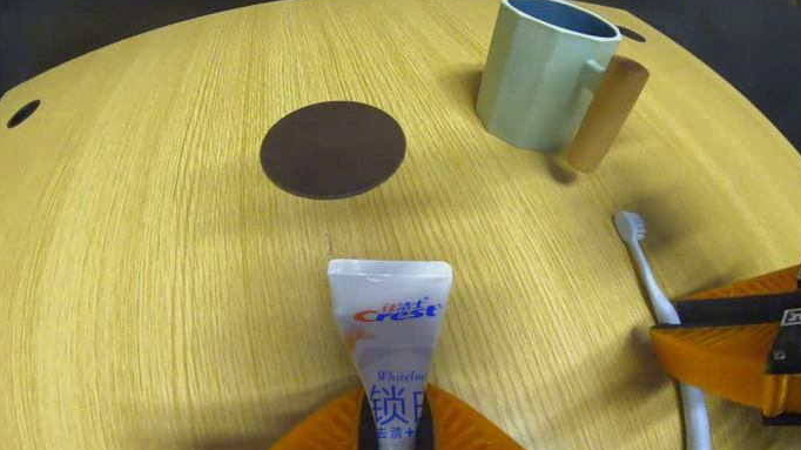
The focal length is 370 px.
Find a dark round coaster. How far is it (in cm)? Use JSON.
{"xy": [332, 147], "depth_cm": 24.9}
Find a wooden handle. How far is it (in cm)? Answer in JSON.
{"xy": [625, 76], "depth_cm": 15.2}
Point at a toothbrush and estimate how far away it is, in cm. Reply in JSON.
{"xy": [625, 220], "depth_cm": 21.7}
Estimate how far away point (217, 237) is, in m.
0.21
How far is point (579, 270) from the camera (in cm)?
20.6
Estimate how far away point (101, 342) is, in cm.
16.3
